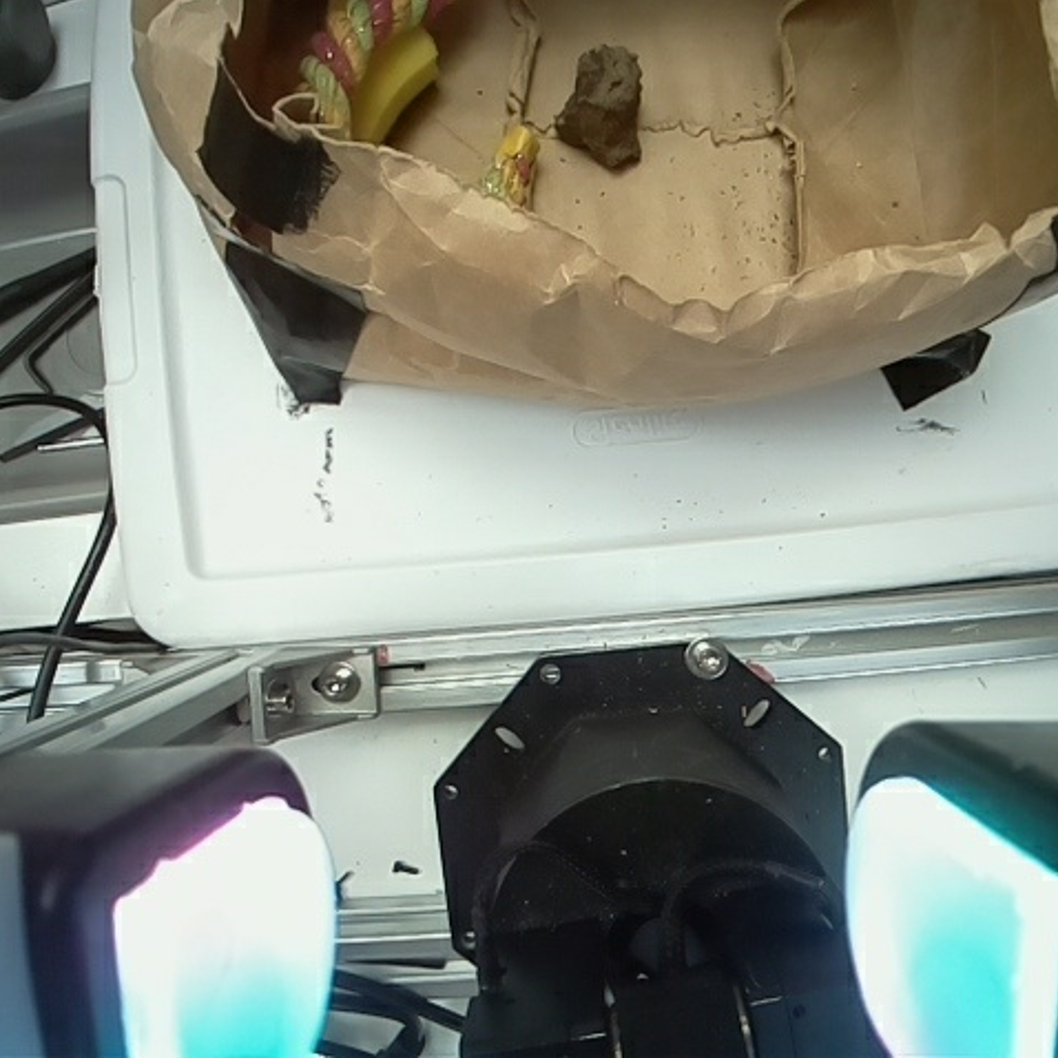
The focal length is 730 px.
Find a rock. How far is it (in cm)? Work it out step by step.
Location: (600, 102)
Edges: (597, 47), (597, 162)
Size in pixels = 162 − 47 = 115 px
Physical size ≈ 3.9 cm
Depth = focal length × physical size ÷ size in pixels = 730 × 3.9 ÷ 115 = 24.8 cm
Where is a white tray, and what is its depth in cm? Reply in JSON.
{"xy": [623, 516], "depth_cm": 27.4}
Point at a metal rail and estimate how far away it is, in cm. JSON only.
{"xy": [888, 627], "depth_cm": 26.9}
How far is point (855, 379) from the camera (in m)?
0.27
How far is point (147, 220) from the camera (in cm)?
28.0
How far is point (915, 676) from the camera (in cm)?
27.0
